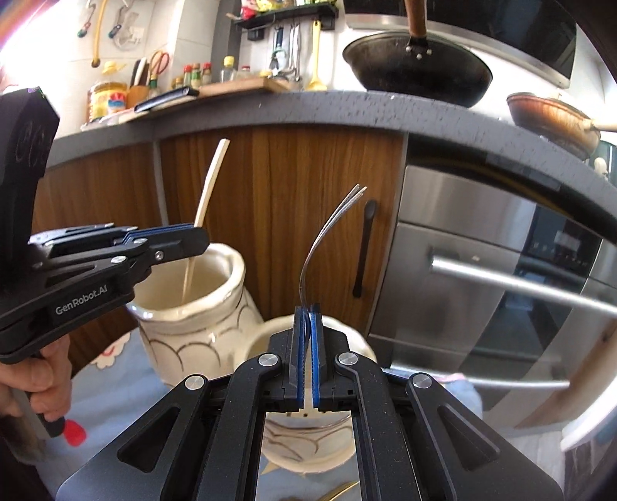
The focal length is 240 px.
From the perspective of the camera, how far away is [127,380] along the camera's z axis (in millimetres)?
183

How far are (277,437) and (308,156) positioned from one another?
1.019 feet

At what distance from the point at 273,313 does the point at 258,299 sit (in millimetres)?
42

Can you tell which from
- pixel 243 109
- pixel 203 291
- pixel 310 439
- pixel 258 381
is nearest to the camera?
pixel 258 381

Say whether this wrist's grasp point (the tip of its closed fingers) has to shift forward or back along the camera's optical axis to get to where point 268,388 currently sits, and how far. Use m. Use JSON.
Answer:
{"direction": "back", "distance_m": 0.059}

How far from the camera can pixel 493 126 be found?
17.5 centimetres

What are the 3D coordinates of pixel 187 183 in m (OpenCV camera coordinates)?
(-0.236, -0.140, 0.406)

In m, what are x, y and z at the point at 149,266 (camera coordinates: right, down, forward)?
(-0.080, 0.006, 0.100)

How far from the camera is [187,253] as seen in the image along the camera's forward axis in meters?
0.131

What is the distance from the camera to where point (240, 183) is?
1.192 ft

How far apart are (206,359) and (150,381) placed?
161mm

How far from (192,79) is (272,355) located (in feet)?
2.985

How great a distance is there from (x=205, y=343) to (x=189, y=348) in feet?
0.034

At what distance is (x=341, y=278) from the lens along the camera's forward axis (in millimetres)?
371

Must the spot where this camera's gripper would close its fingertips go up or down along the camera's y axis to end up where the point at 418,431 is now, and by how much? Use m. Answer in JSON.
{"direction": "down", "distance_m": 0.017}

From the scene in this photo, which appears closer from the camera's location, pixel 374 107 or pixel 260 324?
pixel 260 324

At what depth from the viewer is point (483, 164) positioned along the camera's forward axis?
287 mm

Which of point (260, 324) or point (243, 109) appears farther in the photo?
point (243, 109)

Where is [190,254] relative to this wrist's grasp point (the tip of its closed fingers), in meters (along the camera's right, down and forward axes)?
(-0.074, -0.036, 0.004)

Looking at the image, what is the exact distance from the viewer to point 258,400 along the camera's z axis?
0.061m

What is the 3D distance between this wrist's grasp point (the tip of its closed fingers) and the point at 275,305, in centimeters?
33.8

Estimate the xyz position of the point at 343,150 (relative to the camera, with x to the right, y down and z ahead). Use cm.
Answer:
(4.4, -13.5, 28.5)

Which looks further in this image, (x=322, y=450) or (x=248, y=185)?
(x=248, y=185)

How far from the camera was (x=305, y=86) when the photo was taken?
72.2cm

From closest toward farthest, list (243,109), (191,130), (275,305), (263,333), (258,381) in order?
(258,381) → (263,333) → (243,109) → (191,130) → (275,305)

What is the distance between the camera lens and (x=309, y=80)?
0.710 metres

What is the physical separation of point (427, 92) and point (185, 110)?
18.03 inches
